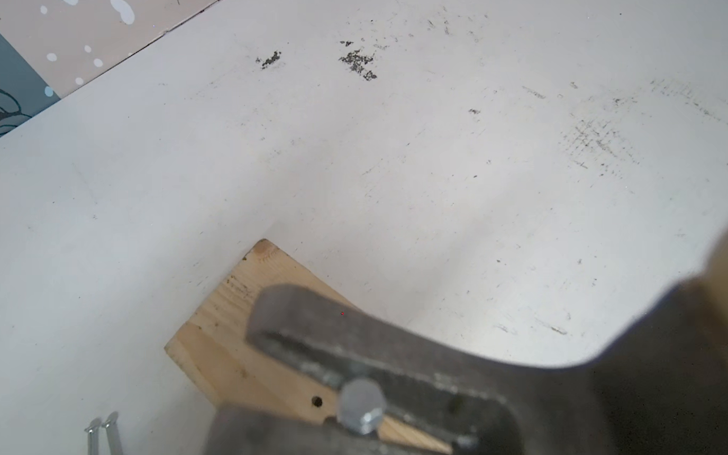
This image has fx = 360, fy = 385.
Find the distance between the block at pixel x=225, y=338 and the camera. Give it in inches. Round it. Just the number.

7

Give me the depth of the surface at x=67, y=51. Give it in inches. Round it. Just the number.

15

How far from the camera would you say the surface at x=191, y=182 is? Give it in inches. Round it. Just the number.

12

The surface at x=191, y=182 from the surface at x=9, y=327, distance? Give it in inches. Round it. Just the number.

6

Can you tell me whether the surface at x=677, y=69 or the surface at x=29, y=373 is closer to the camera?

surface at x=29, y=373

What distance separates the surface at x=327, y=398 from the camera? Give it in inches. Round it. Just the number.

7

